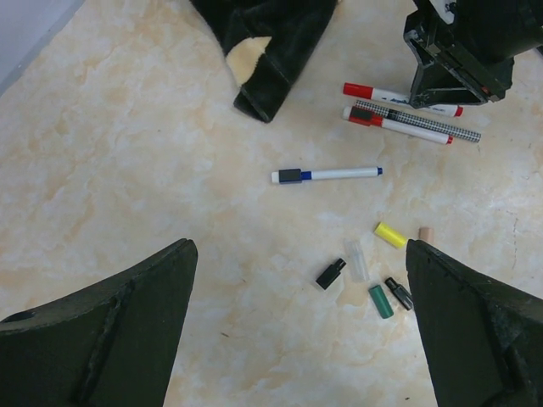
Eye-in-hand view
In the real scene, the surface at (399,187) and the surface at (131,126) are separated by 29.9 cm, point to point.
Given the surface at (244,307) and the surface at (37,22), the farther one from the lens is the surface at (37,22).
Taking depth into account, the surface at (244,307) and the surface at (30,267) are 24.1 cm apart.
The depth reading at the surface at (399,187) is 36.1 cm.
